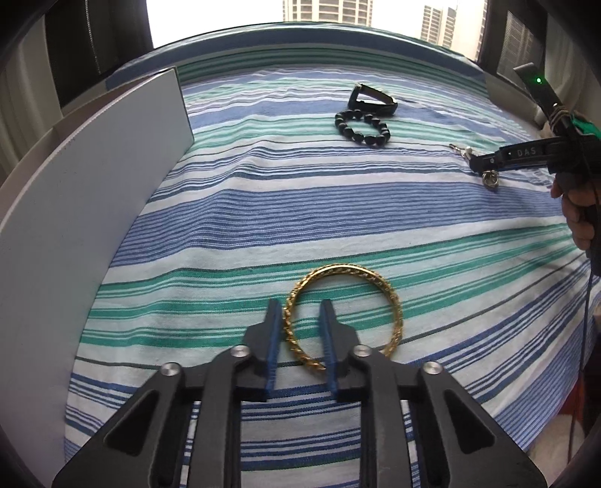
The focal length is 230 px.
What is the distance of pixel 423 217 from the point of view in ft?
0.550

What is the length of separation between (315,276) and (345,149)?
0.148m

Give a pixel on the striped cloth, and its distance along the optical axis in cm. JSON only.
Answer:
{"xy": [301, 210], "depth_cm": 17.0}

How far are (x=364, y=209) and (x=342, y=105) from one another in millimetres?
217

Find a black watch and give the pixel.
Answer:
(372, 100)

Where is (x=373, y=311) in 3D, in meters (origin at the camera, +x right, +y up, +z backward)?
(0.044, -0.036, -0.127)

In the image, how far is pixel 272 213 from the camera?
0.556 feet

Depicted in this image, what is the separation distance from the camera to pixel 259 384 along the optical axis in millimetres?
67

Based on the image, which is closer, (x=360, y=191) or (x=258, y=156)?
(x=360, y=191)

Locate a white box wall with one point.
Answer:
(94,210)

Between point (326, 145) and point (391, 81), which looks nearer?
point (326, 145)

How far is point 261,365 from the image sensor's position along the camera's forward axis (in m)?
0.075

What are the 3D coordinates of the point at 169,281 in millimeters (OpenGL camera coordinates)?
(-83, -21, -133)

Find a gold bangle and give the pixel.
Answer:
(344, 312)

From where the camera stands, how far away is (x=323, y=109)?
0.913 feet

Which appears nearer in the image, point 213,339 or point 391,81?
point 213,339

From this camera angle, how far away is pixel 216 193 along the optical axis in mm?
176

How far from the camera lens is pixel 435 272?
0.458ft

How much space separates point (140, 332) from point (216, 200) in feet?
0.367

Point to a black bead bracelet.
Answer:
(363, 128)

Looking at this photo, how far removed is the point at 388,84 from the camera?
0.391 meters

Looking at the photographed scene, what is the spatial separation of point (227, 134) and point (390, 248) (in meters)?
0.219
